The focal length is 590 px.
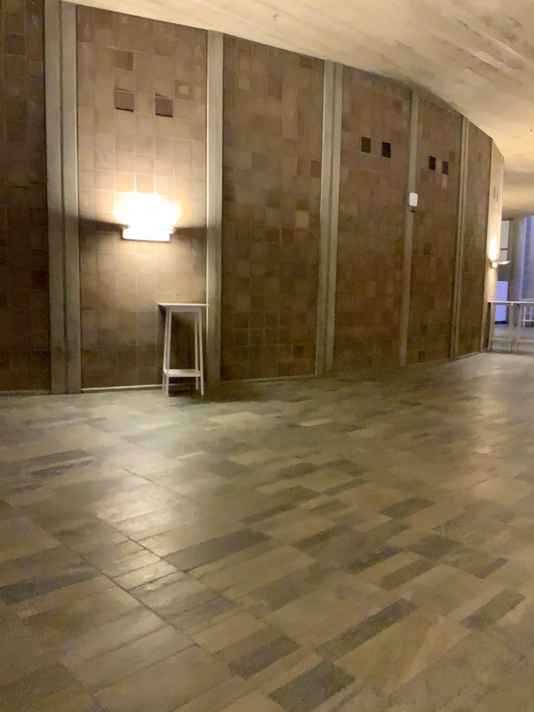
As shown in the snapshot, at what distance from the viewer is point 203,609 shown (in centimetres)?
257

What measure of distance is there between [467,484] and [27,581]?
2.93 m

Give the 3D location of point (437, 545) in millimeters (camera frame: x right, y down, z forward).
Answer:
(938, 1081, 3252)

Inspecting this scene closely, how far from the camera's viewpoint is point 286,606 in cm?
260

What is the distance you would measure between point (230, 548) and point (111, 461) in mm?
1763

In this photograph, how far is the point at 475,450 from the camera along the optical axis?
196 inches

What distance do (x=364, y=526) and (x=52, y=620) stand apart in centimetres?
180

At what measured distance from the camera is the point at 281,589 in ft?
8.98

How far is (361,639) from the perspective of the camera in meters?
2.37

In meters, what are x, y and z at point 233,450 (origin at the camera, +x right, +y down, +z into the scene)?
(-0.27, 0.86, 4.97)

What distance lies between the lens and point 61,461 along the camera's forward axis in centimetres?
458

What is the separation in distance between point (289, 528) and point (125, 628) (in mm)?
1259

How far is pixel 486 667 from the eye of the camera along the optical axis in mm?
2209

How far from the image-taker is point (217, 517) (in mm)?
3600

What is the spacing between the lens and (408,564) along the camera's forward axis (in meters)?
3.02

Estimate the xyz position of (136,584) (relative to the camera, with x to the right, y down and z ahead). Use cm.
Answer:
(-61, 110, 277)
